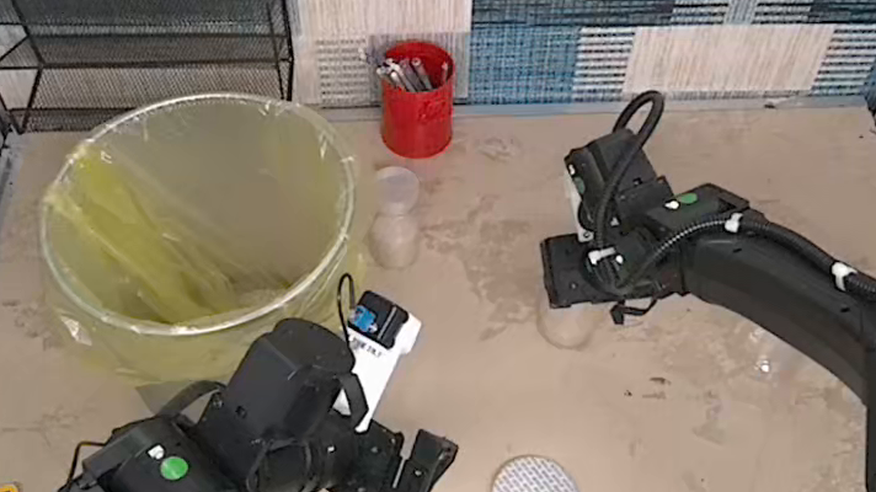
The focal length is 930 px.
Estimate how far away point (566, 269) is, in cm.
86.5
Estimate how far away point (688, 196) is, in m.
0.711
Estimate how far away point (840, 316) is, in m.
0.561
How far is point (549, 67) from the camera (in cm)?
123.3
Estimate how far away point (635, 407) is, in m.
0.965
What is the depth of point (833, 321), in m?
0.564
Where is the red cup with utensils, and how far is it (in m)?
(416, 78), 1.058 m
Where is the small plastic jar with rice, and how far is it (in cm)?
(393, 238), 104.2 cm
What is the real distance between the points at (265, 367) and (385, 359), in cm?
12.9
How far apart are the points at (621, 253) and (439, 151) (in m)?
0.491
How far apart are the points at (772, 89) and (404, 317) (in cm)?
80.6
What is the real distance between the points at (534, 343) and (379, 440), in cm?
39.4
